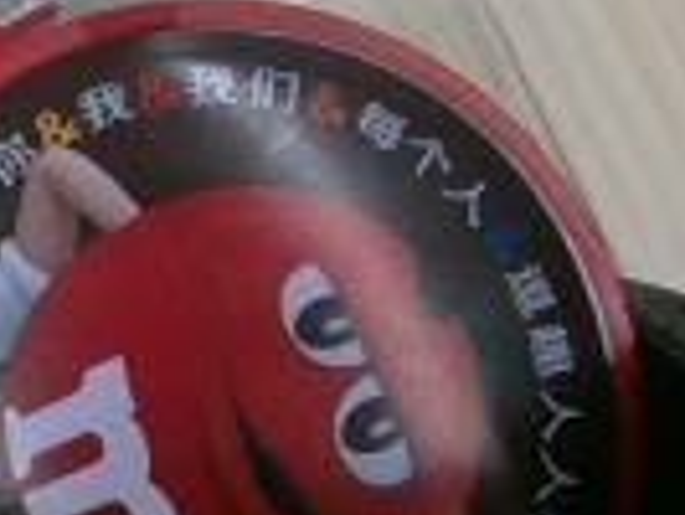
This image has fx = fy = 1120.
Prompt: Find the depth of pixel column 306, row 357.
a: 3 in b: 7 in c: 5 in
Response: a

Prompt: checking depth order, pixel column 213, row 378 or pixel column 533, row 28 nearer the camera?
a: pixel column 533, row 28 b: pixel column 213, row 378
Response: b

Prompt: depth of pixel column 435, row 33 relative to pixel column 569, row 316, how much more
a: 5 in b: 3 in
Response: a

Prompt: What's the distance from my viewpoint to pixel column 497, row 38?
a: 33 in b: 65 in c: 9 in d: 17 in
Response: c

